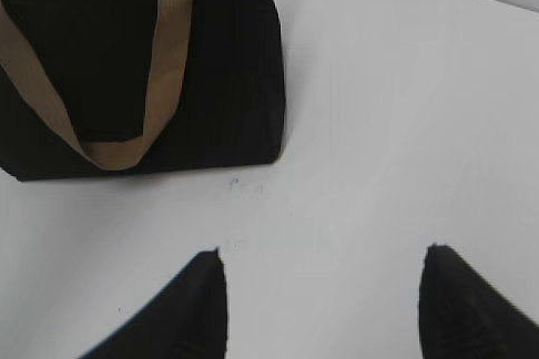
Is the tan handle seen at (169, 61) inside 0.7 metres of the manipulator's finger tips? yes
